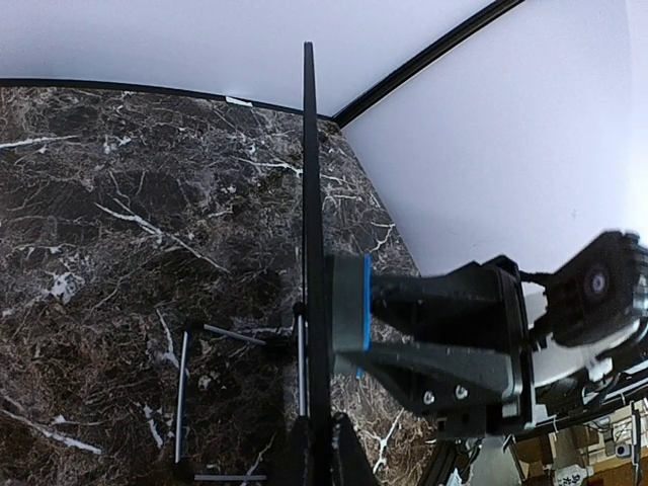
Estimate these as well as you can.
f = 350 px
Input: Give me the range from the camera to the spot at <513, 296>. In centimeters, please. Number only.
Output: 16.5
Input: Work out how far the whiteboard @ <309, 152> is from the camera's viewpoint. In centimeters, please. Number only.
Output: 14.5
Input: Distance, the spot at <373, 322> to the whiteboard @ <309, 152>? In centimeters, please. Number only.
Output: 45.4
Input: Please tell me the depth of the spot at <94, 196> as seen from the camera. In centimeters, please. Number only.
Output: 30.0
Input: what is distance of the spot at <488, 343> to the camera
In centimeters, please. Number only.
Output: 15.6
Input: Could you estimate how far the spot at <431, 168> is from the camera? In centimeters, please. Number only.
Output: 81.3
